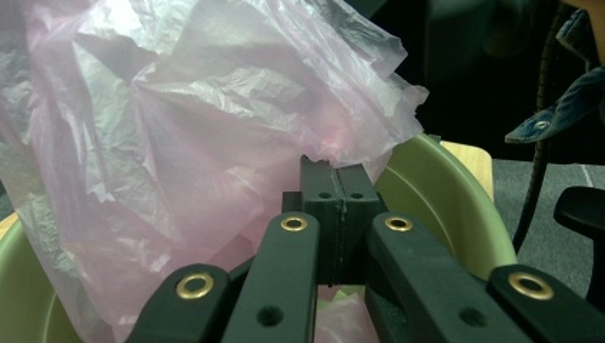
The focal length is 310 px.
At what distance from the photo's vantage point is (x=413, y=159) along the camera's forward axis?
0.595 feet

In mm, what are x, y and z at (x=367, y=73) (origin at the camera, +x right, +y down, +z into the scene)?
(24, -36, 114)

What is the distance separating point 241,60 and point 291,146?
0.110ft

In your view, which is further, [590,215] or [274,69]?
[590,215]

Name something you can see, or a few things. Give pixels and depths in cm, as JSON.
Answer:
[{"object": "bag", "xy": [216, 120], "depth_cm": 10.7}]

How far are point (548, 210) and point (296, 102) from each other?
1434 mm

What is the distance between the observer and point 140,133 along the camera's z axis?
0.335ft

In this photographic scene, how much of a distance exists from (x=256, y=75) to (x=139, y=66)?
3.9cm

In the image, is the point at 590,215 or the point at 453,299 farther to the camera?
the point at 590,215

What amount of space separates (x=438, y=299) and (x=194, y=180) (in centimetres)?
8.5

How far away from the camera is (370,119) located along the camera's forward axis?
0.361ft

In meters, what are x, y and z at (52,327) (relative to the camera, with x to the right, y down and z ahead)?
(-0.107, 0.068, 0.132)

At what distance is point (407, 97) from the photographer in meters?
0.123

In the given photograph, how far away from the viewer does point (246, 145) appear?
0.110m

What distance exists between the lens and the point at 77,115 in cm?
9.9

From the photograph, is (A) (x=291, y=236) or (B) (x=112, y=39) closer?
(A) (x=291, y=236)

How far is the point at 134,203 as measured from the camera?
10.2 centimetres

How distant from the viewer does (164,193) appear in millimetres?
106
